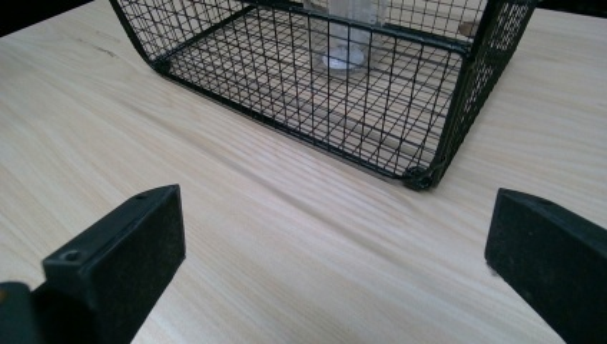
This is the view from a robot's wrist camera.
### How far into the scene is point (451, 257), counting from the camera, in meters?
The depth is 0.183 m.

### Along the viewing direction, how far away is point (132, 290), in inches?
Somewhere near 2.6 in.

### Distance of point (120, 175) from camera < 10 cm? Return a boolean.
False

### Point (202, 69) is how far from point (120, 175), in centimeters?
I get 14.7 cm.

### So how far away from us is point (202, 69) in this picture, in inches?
13.1 in.

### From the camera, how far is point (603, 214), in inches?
The camera is 7.6 in from point (603, 214).

